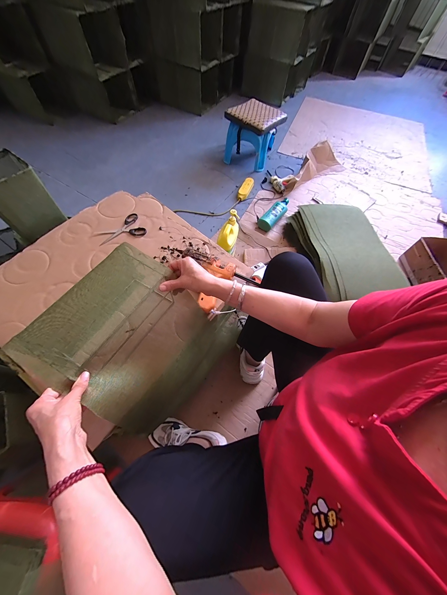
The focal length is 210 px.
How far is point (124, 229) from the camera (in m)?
0.664
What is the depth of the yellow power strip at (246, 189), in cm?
130.6
